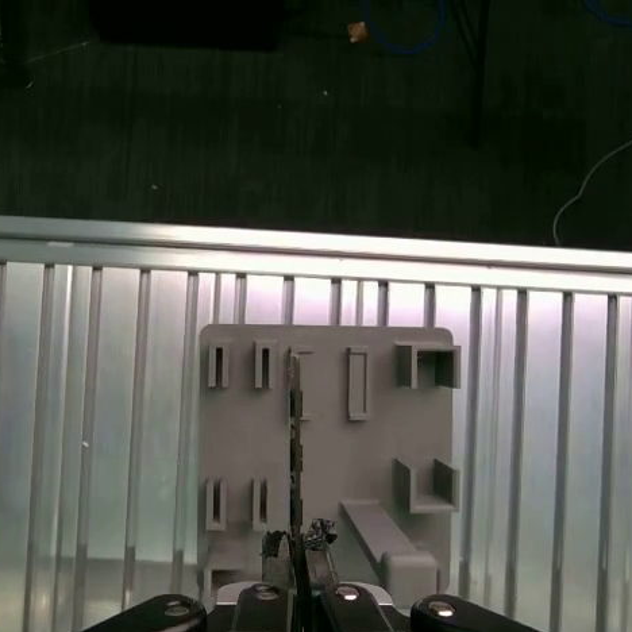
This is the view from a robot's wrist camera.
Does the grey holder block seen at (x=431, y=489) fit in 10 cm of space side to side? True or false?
True
